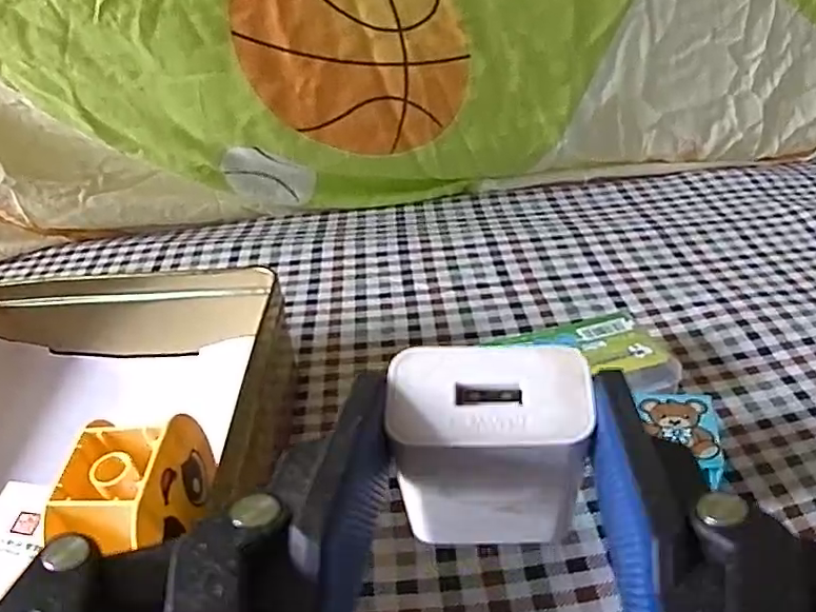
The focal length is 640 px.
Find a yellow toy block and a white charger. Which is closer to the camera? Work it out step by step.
Yellow toy block: pixel (135, 487), depth ~ 13.7 cm
White charger: pixel (492, 429), depth ~ 10.7 cm
Comparison: 10.7 < 13.7
Closer: white charger
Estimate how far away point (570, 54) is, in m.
0.434
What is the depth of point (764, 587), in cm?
6.2
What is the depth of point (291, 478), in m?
0.086
